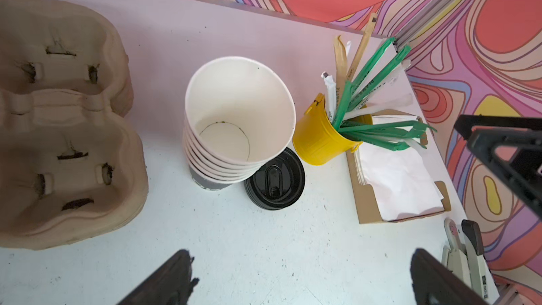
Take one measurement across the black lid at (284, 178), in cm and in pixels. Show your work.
Physical span ≈ 9.1 cm
Opposite edges: (253, 202), (302, 166)
Apparent span = √((302 − 253)² + (202 − 166)²) = 61 px
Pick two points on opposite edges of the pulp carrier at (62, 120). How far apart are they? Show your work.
Physical span ≈ 21.8 cm
Opposite edges: (62, 1), (62, 245)
Apparent span = 245 − 1 = 244 px
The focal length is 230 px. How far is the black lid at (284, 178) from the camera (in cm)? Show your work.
Depth = focal length × physical span / apparent span = 230 × 9.1 / 61 = 34.3 cm
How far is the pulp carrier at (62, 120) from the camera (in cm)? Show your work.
Depth = focal length × physical span / apparent span = 230 × 21.8 / 244 = 20.5 cm
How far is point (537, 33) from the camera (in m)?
0.508
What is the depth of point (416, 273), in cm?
9.2
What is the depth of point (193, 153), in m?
0.191
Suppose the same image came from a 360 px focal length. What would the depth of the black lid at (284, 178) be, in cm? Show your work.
Depth = focal length × physical span / apparent span = 360 × 9.1 / 61 = 53.7 cm
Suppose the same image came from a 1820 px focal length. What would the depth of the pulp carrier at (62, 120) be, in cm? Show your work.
Depth = focal length × physical span / apparent span = 1820 × 21.8 / 244 = 162.6 cm
